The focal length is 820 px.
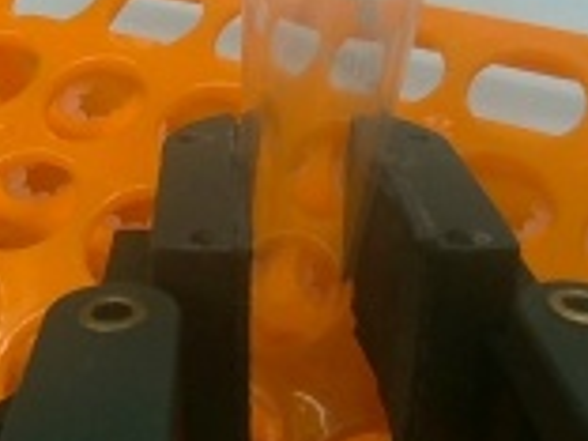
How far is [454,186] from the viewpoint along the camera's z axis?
0.086 m

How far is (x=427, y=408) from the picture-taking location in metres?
0.079

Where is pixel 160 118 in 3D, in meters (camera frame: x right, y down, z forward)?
(-0.022, -0.017, 0.134)

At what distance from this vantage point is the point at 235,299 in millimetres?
77

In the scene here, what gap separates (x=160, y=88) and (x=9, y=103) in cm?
2.7

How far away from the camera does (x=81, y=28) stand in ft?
0.486

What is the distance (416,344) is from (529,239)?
0.149 feet

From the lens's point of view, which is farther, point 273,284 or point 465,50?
point 465,50

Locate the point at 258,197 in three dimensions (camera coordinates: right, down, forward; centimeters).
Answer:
(-0.4, -0.2, 8.5)

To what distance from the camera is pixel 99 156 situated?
0.130 meters

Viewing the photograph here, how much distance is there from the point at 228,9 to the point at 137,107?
0.084ft

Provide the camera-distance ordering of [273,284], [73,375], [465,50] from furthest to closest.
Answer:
[465,50], [273,284], [73,375]

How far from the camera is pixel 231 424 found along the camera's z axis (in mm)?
81

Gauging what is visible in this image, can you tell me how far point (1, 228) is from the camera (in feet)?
0.415

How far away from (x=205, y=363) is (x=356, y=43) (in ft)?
0.108

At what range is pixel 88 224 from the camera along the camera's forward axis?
0.123 m

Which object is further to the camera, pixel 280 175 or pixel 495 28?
pixel 495 28

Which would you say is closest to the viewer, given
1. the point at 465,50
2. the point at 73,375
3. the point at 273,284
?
the point at 73,375

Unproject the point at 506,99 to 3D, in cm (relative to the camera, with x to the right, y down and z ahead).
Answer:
(4.9, -2.8, 19.2)

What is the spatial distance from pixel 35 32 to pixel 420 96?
71mm

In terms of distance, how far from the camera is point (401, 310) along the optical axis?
0.265ft

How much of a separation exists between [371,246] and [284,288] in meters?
0.012
